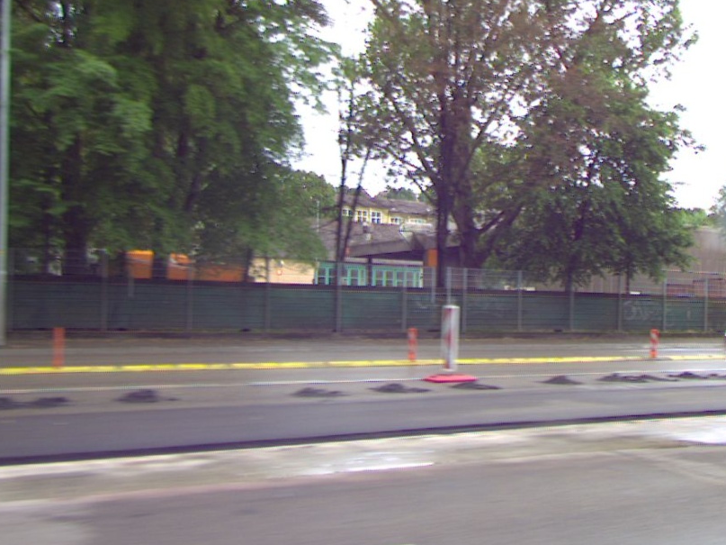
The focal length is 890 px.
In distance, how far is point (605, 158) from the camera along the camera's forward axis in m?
31.7

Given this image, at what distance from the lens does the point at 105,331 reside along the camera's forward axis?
24827 mm

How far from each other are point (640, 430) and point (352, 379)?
522 centimetres

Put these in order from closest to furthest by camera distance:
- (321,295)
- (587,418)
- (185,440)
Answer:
(185,440), (587,418), (321,295)

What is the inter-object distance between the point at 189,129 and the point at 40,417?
56.6 feet

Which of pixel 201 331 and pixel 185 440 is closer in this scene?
pixel 185 440

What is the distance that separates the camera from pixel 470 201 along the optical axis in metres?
38.9

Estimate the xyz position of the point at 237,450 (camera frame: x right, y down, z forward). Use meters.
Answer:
(-1.17, 1.62, 8.40)

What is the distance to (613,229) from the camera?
103 feet

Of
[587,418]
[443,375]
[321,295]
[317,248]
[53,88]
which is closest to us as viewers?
[587,418]

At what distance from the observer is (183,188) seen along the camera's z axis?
102ft

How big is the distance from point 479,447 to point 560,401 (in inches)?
141

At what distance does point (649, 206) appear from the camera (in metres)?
34.8

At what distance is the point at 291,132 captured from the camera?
2704 cm

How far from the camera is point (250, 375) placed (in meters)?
14.3

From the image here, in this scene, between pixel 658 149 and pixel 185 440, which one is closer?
pixel 185 440

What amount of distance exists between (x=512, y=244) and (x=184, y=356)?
1859cm

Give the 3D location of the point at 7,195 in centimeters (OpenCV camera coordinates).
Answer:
(-909, -186, 2319)

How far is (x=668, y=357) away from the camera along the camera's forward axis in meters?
19.9

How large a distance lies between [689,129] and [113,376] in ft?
88.3

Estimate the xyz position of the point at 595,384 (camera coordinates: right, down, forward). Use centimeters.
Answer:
(364, 168, 1366)

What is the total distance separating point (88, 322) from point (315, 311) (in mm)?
6995

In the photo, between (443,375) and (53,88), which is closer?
(443,375)
